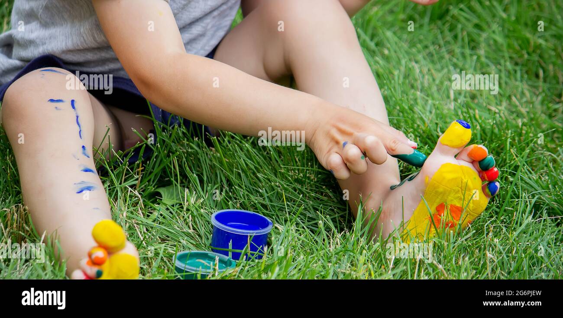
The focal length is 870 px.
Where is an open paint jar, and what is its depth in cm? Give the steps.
Location: (240, 233)
Endpoints: (213, 231), (267, 236)
Apparent size = √((267 - 213)² + (236 - 231)²) = 54 px
Physical size ≈ 5.3 cm
Distance from the camera = focal length × physical size / apparent size = 870 × 5.3 / 54 = 85.4 cm
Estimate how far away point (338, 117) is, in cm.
81.2
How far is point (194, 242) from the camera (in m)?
0.87
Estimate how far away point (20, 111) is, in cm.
85.3
